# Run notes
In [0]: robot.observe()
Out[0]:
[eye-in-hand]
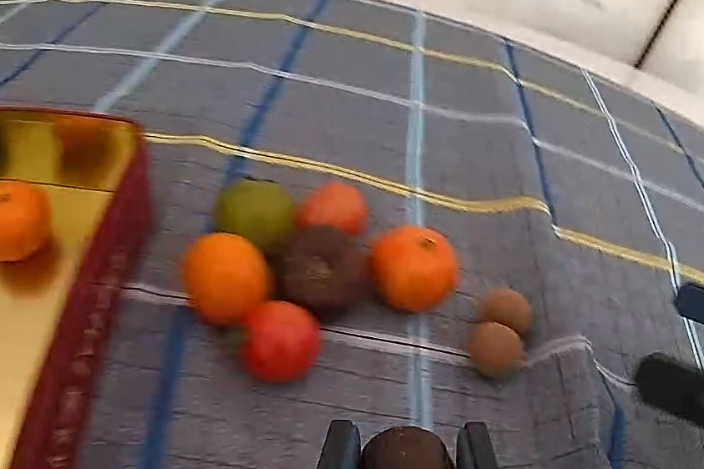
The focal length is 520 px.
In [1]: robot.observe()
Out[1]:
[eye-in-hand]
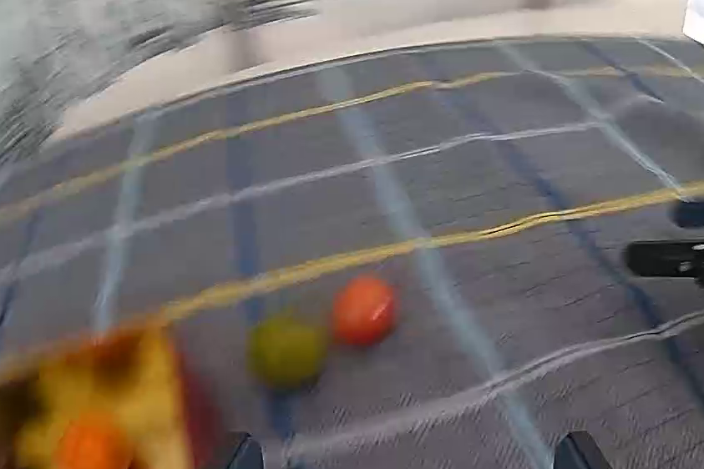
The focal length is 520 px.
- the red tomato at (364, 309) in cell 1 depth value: 25.4 centimetres
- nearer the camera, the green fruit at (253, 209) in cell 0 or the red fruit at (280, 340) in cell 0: the red fruit
